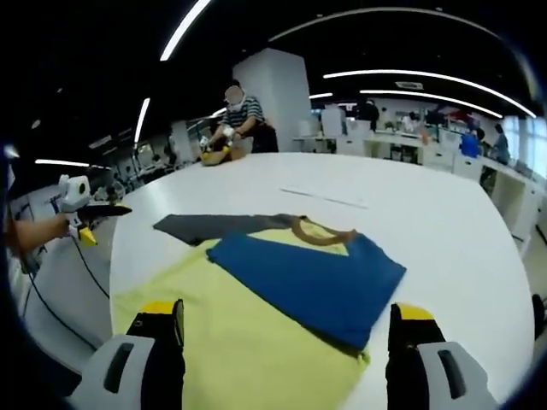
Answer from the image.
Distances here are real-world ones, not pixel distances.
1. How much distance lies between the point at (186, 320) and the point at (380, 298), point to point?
10.0 in.
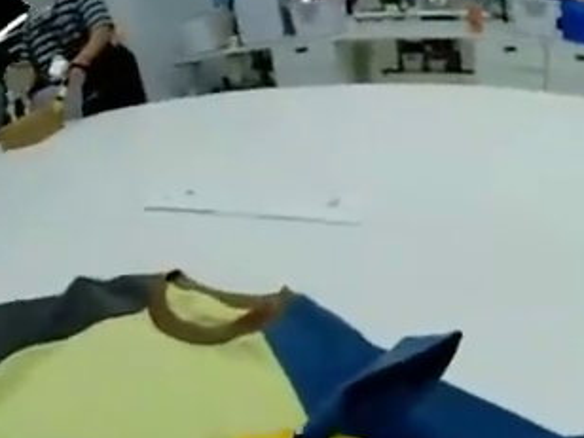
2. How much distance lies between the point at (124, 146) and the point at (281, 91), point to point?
15.9 in.
